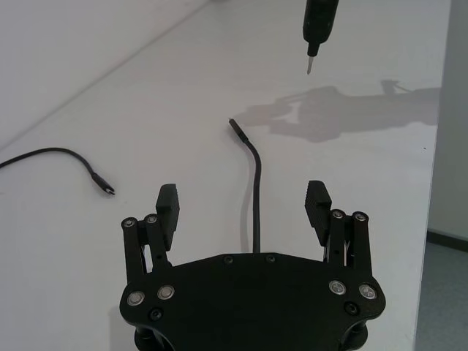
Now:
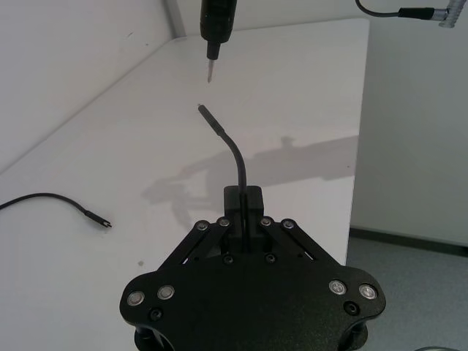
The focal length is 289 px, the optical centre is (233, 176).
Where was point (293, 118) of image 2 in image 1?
[353, 83]
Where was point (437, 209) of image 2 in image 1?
out of view
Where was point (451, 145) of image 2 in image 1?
out of view
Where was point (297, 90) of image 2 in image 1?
[358, 51]
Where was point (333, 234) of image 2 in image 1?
[406, 223]
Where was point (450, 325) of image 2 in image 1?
out of view
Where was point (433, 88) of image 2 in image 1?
out of view
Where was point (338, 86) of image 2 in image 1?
[411, 47]
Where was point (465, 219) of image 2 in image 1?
out of view
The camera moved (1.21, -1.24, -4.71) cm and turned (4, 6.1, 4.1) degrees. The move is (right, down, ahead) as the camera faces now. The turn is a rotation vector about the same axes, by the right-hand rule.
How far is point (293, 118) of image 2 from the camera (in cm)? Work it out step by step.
Same point in image 1: (353, 83)
Lens distortion: small
Corrected for the turn = (353, 83) rotated by (-4, -6.1, -4.1) degrees = (311, 101)
Parallax in x = 311 − 293 = 18 px
Pixels from centre = 311 − 233 = 78 px
Depth = (focal length × move right − pixels from centre × move ahead) ÷ parallax = (289 × 1.21 − 78 × (-4.71)) ÷ 18 = (349.69 − (-367.38)) ÷ 18 = 717.07 ÷ 18 = 39.8 cm
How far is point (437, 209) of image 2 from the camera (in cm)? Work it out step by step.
Same point in image 1: out of view, so can't triangulate
Depth ≈ 88.1 cm
